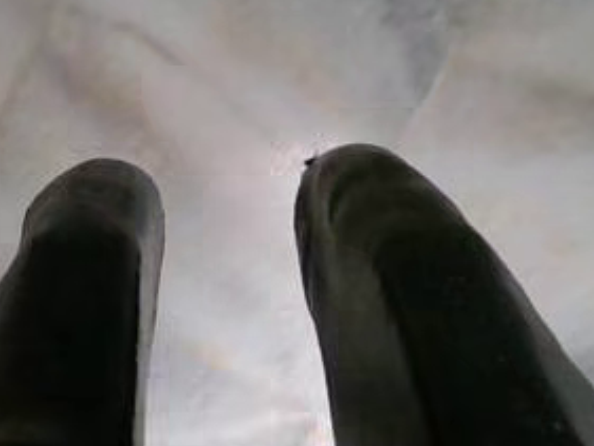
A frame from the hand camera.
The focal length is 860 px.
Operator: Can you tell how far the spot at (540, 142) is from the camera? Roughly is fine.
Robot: about 708 mm
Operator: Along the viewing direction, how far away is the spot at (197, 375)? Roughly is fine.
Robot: about 648 mm
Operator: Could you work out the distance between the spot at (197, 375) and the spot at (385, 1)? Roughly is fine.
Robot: about 329 mm
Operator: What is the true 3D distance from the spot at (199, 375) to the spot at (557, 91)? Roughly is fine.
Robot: about 365 mm
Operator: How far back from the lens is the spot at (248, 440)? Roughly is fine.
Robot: about 655 mm
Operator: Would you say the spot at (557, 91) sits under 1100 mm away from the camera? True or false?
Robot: true
